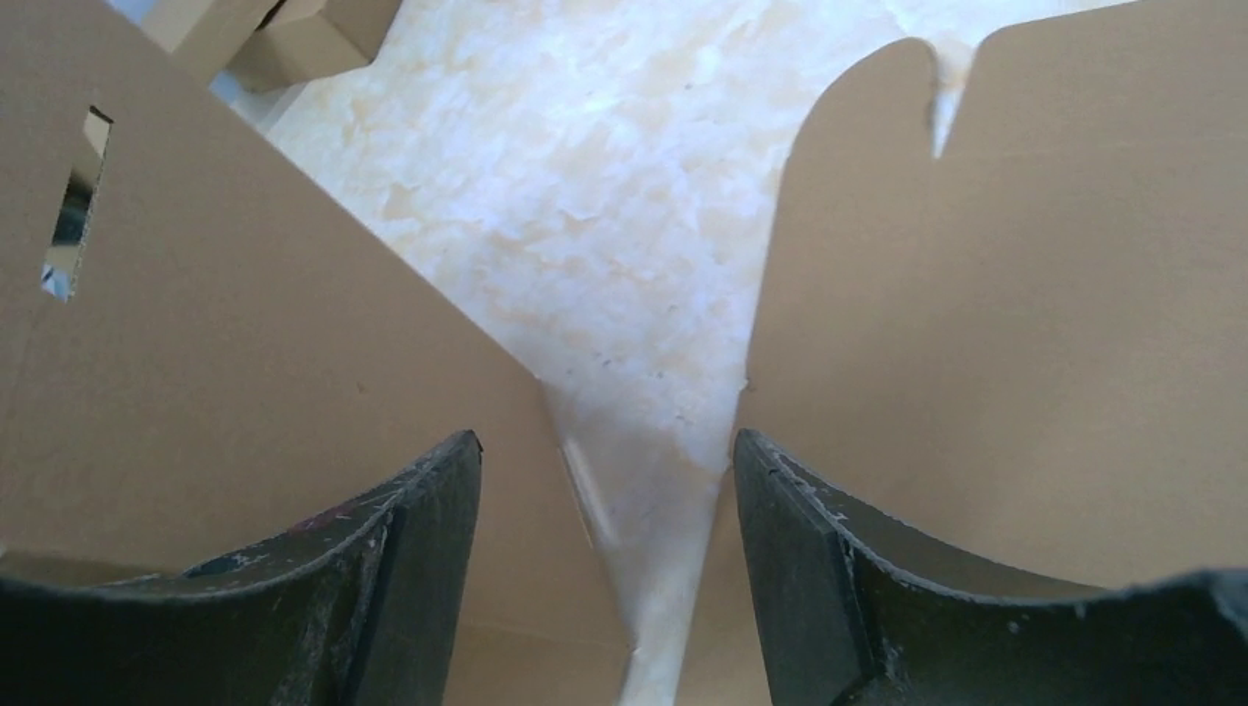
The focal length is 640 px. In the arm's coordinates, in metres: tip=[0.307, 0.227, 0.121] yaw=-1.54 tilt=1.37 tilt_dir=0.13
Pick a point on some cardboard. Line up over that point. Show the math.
Cardboard: at (998, 344)
Where the gripper would land: (738, 532)
Offset right in the image ≈ 0.099 m
Offset up in the image ≈ 0.052 m
Image right, in the arm's axes = (cos(yaw), sin(yaw)) = (cos(-1.54), sin(-1.54)) = (0.031, -1.000)
Image up, in the arm's axes = (-sin(yaw), cos(yaw)) = (1.000, 0.031)
Move = offset right * image right + offset up * image up = 0.099 * (0.031, -1.000) + 0.052 * (1.000, 0.031) = (0.055, -0.097) m
Goal = tip + move = (0.307, 0.227) + (0.055, -0.097) = (0.362, 0.130) m
Distance to move = sqrt(0.055^2 + (-0.097)^2) = 0.112 m
Lined up before the move (within 0.02 m)? 0.112 >= 0.02, so no
